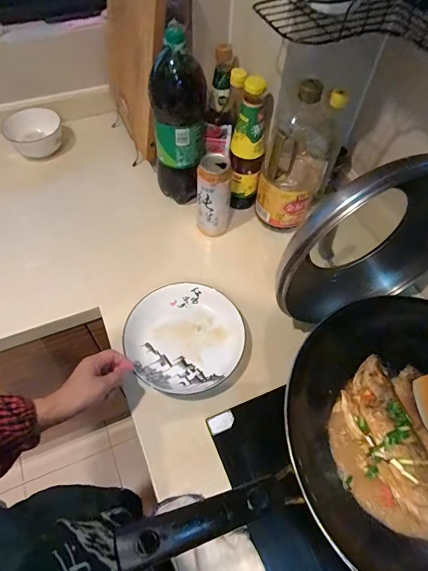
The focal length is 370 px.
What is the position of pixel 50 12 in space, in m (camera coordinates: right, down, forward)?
(-0.375, -0.626, 0.855)

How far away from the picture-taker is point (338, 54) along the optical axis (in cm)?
59.6

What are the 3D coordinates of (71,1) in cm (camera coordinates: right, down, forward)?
(-33.1, -66.1, 86.8)

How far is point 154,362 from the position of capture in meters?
0.619

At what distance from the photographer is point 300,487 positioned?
384 mm

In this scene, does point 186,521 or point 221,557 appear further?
point 221,557

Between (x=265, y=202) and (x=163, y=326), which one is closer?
(x=163, y=326)

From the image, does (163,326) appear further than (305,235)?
Yes

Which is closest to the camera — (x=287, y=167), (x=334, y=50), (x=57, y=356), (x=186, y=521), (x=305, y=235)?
(x=186, y=521)

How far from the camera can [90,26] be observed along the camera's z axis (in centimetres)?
85.6

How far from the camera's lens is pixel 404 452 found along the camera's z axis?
0.473 metres

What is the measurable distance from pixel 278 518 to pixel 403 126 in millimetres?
666

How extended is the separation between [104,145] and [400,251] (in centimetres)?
71.3

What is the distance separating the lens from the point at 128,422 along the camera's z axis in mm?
1351

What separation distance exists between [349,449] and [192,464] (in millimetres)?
219

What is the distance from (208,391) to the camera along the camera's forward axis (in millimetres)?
598

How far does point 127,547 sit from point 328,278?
1.676 feet

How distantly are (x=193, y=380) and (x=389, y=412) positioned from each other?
0.953 ft

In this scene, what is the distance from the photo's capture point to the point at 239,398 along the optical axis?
598 mm

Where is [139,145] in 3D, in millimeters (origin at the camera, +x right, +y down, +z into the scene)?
(-173, -326, 869)

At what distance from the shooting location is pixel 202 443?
558 mm

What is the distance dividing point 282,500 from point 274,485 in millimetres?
15

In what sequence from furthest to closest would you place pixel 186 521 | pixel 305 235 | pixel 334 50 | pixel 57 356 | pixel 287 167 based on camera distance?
pixel 57 356
pixel 287 167
pixel 334 50
pixel 305 235
pixel 186 521
